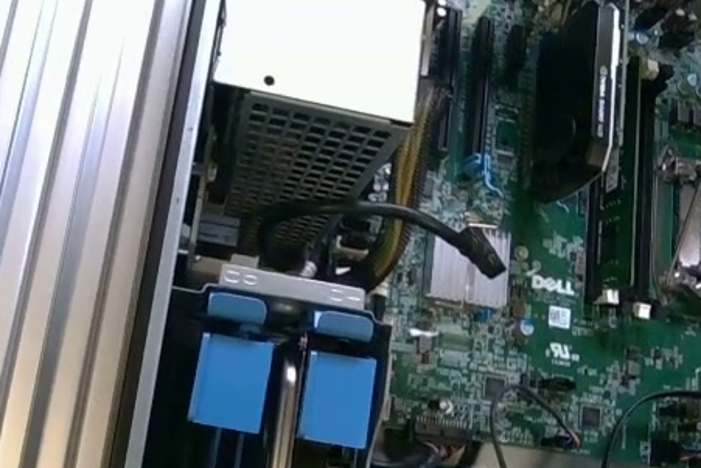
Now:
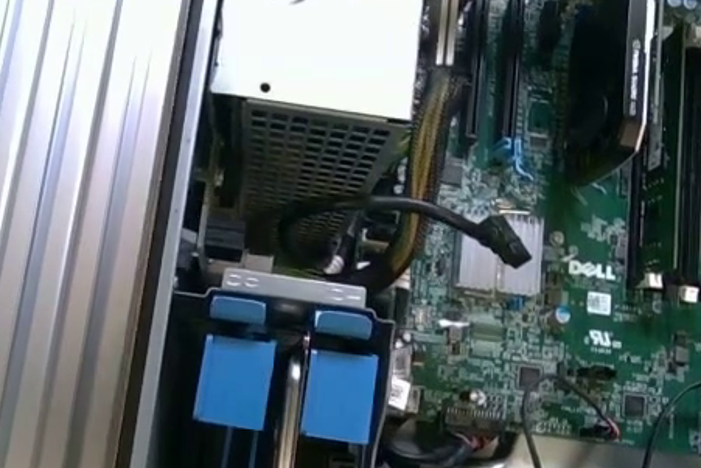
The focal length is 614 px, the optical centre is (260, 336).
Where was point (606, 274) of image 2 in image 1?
[566, 289]
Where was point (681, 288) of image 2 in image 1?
[635, 305]
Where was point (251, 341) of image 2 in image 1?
[247, 340]
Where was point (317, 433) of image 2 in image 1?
[315, 436]
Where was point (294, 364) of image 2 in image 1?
[289, 366]
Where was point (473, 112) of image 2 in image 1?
[445, 126]
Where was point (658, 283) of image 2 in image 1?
[614, 300]
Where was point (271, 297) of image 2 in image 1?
[269, 296]
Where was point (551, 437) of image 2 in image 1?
[513, 446]
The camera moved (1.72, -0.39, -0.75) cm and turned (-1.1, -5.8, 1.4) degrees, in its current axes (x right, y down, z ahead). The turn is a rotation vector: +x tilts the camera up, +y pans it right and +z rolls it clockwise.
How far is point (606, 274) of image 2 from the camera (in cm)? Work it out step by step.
In image 1: (566, 289)
Lens distortion: small
Corrected for the turn = (566, 289) rotated by (1.1, 5.8, -1.4) degrees = (647, 265)
Disparity in x = 647 − 606 = 41 px
Pixels from centre = 647 − 260 = 387 px
Depth = (focal length × move right − pixels from centre × move ahead) ÷ disparity = (614 × 1.72 − 387 × (-0.75)) ÷ 41 = (1056.08 − (-290.25)) ÷ 41 = 1346.33 ÷ 41 = 32.8 cm
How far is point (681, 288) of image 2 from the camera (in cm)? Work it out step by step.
In image 1: (635, 305)
Lens distortion: small
Corrected for the turn = (635, 305) rotated by (1.1, 5.8, -1.4) degrees = (726, 280)
Disparity in x = 726 − 681 = 45 px
Pixels from centre = 726 − 260 = 466 px
Depth = (focal length × move right − pixels from centre × move ahead) ÷ disparity = (614 × 1.72 − 466 × (-0.75)) ÷ 45 = (1056.08 − (-349.5)) ÷ 45 = 1405.58 ÷ 45 = 31.2 cm
